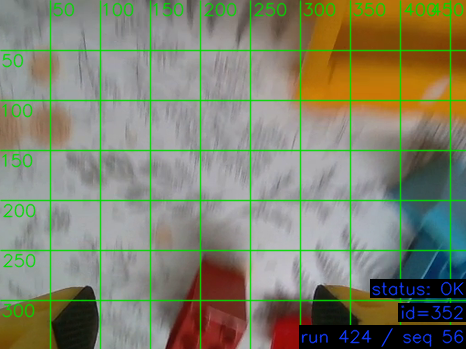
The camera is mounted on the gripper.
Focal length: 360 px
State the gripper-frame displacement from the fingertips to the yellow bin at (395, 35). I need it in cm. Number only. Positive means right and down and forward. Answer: +11.1, -5.4, +14.6
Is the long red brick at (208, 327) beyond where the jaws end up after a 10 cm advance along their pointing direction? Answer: No
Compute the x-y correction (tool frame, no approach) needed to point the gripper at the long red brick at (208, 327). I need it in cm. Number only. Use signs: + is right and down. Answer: +0.4, +8.2
